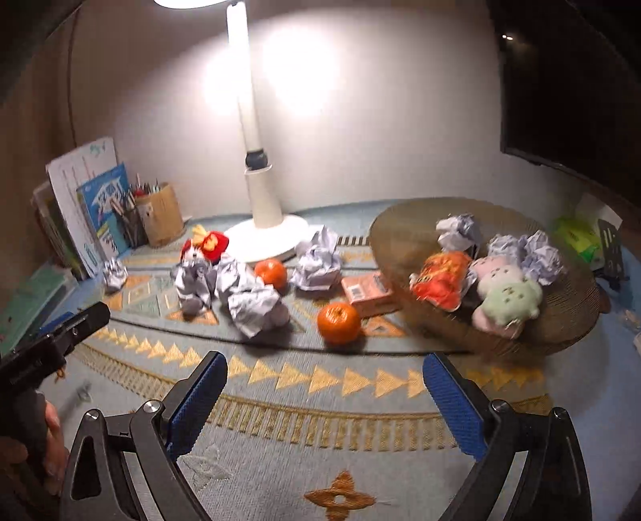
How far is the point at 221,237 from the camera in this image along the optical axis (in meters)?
0.300

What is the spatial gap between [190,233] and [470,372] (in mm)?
547

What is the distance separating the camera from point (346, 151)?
376 mm

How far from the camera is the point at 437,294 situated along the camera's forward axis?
0.187m

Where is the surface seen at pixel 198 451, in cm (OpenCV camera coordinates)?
(-9.8, 13.1, 14.3)

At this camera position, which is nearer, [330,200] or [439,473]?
[439,473]

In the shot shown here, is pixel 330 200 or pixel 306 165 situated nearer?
pixel 306 165

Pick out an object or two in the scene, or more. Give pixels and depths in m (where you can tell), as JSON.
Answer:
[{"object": "orange box", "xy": [367, 293], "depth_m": 0.247}, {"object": "wicker basket", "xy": [401, 225], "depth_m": 0.292}, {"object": "dark monitor", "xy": [569, 88]}, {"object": "red snack packet", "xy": [441, 277], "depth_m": 0.198}]

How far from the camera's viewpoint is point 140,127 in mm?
366

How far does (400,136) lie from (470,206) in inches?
6.42

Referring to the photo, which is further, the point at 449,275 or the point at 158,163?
the point at 158,163

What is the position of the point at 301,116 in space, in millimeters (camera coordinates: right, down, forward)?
(-38, -284, 346)

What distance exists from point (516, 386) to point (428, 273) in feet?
0.450

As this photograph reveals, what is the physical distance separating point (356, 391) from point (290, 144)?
393 millimetres

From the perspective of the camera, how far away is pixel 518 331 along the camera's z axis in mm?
155

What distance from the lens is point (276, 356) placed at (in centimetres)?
21.9

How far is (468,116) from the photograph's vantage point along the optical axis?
290 mm

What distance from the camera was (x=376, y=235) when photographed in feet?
0.829
